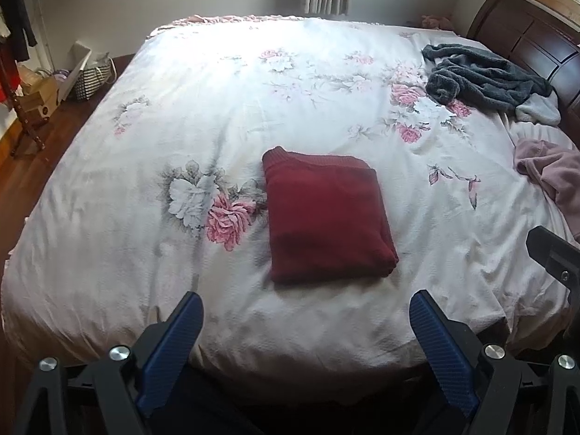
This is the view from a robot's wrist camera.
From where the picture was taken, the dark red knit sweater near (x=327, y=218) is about 54.4 cm away.
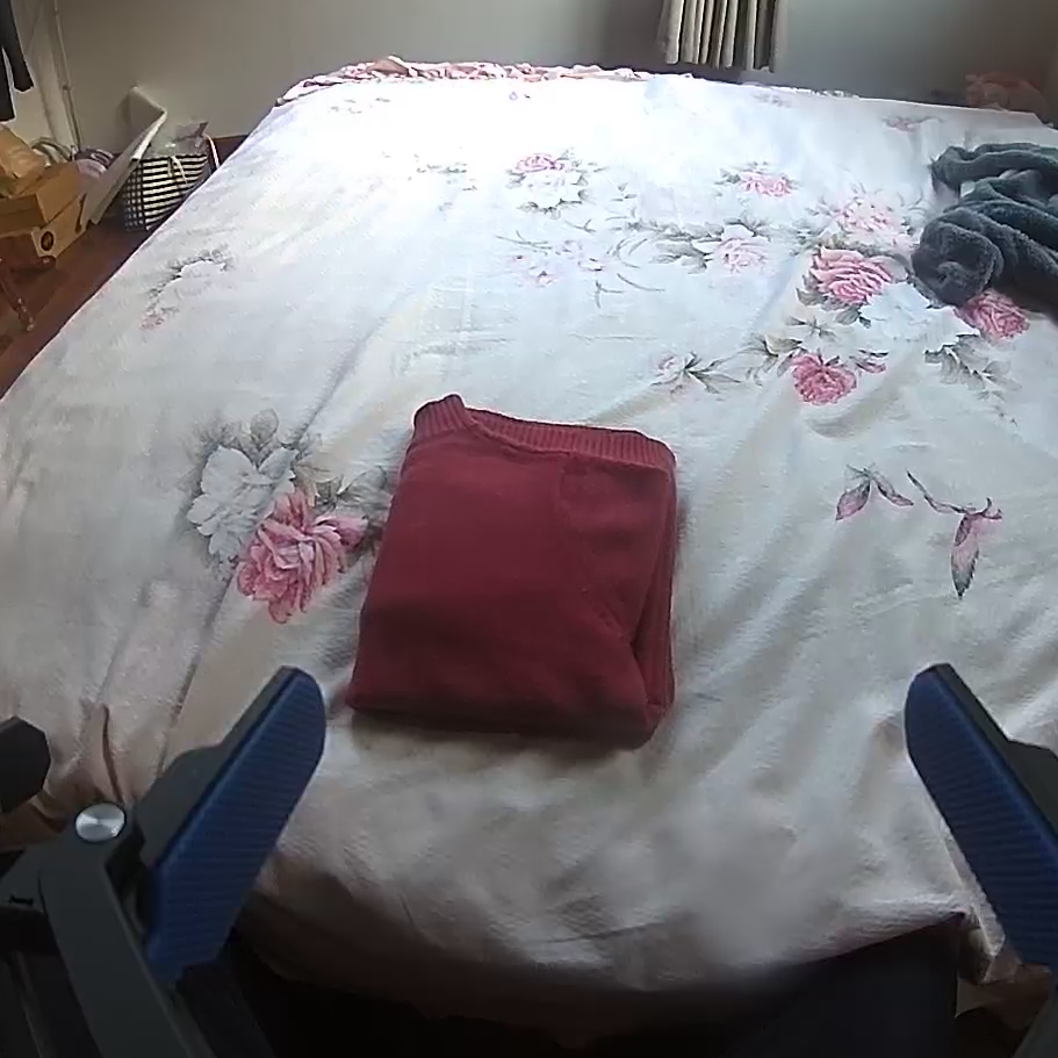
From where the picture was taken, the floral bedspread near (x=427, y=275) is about 88.5 cm away.
